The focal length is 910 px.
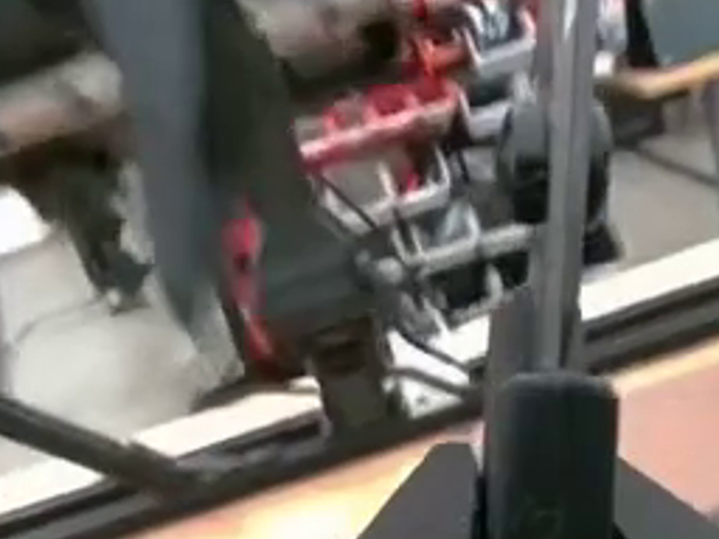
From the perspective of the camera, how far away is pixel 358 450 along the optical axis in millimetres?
647

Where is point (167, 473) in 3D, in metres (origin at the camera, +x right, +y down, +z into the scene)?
(-0.136, 0.146, 0.652)

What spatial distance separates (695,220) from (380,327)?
8.977 ft

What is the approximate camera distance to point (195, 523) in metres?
0.640

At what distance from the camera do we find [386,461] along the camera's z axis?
0.637 metres

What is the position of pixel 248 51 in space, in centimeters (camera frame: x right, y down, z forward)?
(-2.4, -4.7, 20.3)

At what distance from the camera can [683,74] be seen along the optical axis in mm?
2125

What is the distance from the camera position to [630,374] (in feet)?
2.086

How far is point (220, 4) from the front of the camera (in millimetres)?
193

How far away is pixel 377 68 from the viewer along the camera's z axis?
23.2cm

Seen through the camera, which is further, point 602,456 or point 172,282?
point 172,282

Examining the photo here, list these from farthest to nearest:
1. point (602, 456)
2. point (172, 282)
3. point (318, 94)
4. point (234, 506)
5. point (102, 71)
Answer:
1. point (234, 506)
2. point (318, 94)
3. point (102, 71)
4. point (172, 282)
5. point (602, 456)

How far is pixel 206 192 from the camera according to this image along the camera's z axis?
18.1 centimetres

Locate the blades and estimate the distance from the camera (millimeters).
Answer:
(560, 310), 85 millimeters

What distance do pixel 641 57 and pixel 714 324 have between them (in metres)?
1.714

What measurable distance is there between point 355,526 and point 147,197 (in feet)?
1.440

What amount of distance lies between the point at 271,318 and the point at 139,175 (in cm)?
44.0
